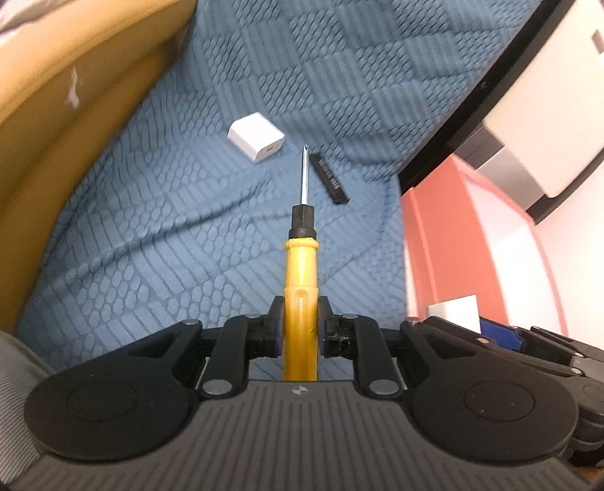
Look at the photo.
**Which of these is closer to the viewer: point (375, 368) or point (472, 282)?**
point (375, 368)

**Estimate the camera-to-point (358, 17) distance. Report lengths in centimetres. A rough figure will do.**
26

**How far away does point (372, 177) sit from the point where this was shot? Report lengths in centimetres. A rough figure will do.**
44

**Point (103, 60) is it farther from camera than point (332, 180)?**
no

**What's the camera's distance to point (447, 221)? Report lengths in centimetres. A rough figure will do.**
35

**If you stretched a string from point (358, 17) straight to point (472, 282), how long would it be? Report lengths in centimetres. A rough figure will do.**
34

